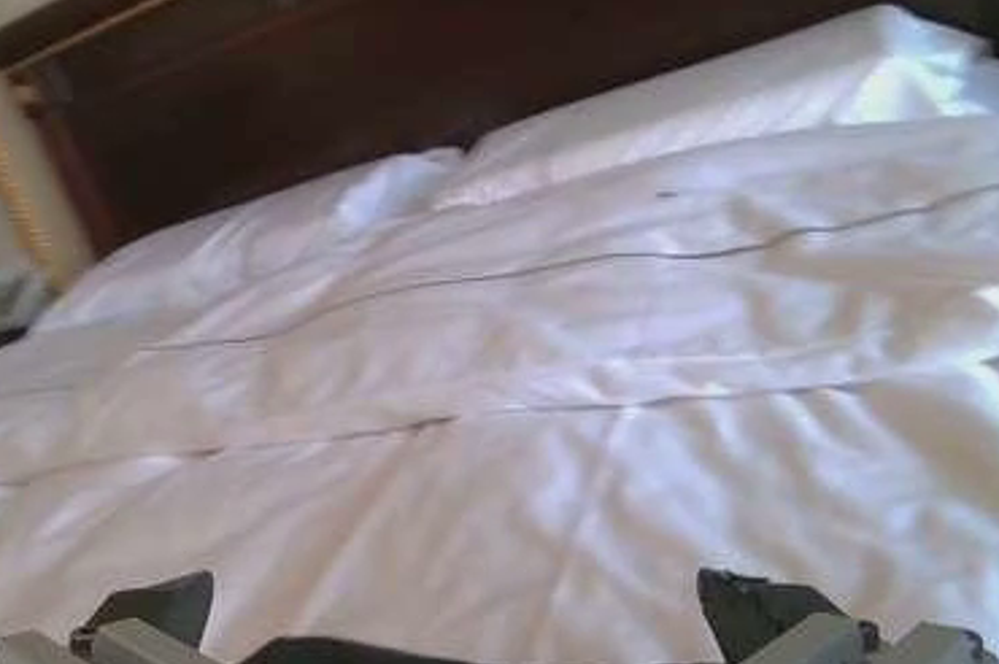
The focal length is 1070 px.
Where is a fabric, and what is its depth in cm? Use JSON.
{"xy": [868, 66], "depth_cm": 128.6}
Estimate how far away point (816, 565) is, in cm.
56.6
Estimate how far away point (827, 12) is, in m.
1.643
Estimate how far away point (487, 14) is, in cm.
185.6
